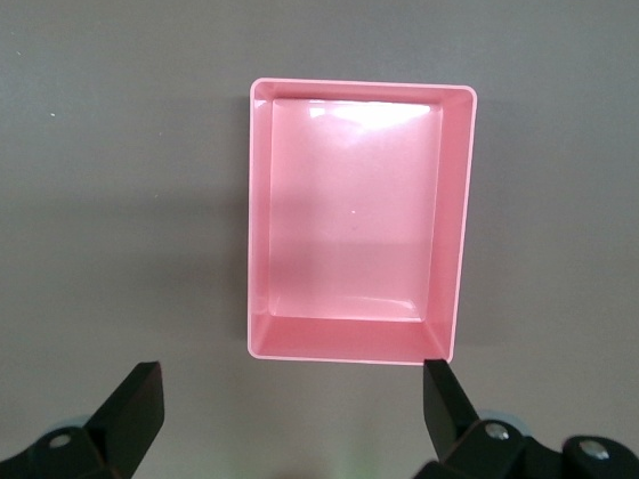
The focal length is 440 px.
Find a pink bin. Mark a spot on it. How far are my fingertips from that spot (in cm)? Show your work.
Where the fingertips would meet: pixel (293, 367), depth ≈ 16.4 cm
Pink bin: pixel (358, 187), depth ≈ 58.3 cm
Ahead = object depth - fingertip depth = 58.3 - 16.4 = 41.9 cm
Right of the fingertips ≈ 5.9 cm
Down from the fingertips ≈ -8.5 cm
Straight-line distance = √(ahead² + right² + down²) = √(41.9² + 5.9² + (-8.5)²) = 43.2 cm
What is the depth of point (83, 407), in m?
0.646
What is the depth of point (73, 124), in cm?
57.8
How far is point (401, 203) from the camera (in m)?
0.585
